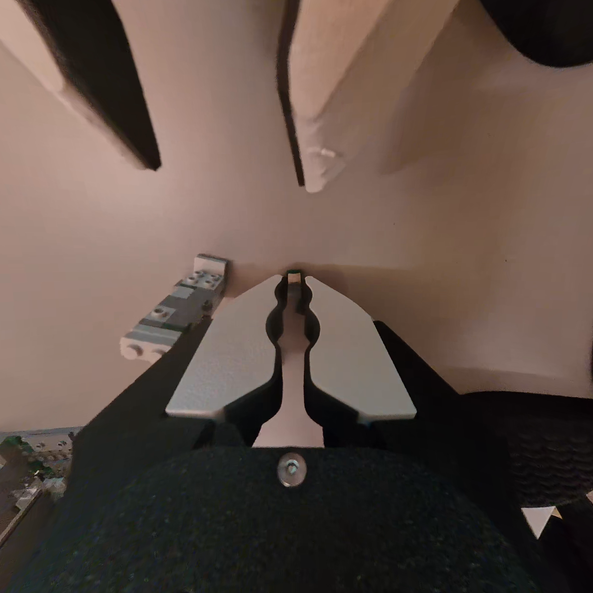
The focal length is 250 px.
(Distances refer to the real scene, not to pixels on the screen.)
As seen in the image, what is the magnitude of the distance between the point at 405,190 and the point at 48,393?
0.267 m

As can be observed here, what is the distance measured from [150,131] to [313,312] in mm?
72

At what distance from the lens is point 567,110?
11.3cm

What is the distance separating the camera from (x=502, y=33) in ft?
0.329

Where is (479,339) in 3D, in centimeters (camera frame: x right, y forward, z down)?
(12.4, 16.9, 2.9)

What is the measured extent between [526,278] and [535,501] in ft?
0.742

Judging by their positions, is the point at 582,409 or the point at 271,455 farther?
the point at 582,409

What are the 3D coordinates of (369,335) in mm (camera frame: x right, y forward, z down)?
(26, 88, 14)

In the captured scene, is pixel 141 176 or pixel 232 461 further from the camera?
pixel 141 176

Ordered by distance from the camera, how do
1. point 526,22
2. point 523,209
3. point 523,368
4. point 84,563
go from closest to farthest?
point 84,563, point 526,22, point 523,209, point 523,368

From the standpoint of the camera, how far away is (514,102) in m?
0.111

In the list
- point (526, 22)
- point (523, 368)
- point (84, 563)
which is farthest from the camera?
point (523, 368)

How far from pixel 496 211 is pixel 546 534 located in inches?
53.14

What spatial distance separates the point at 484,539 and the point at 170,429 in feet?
0.209

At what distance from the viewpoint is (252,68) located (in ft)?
0.339

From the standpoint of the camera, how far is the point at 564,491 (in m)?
0.220

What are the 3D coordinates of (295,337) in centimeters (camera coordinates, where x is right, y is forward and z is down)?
(0.0, 16.4, 2.7)

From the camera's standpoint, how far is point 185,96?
10.7 cm

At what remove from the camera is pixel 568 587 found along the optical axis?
2.421 ft

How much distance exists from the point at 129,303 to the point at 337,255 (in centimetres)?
12.6

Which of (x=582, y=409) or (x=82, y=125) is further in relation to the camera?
(x=582, y=409)

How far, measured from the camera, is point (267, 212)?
129 mm

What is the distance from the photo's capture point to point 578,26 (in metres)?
0.091
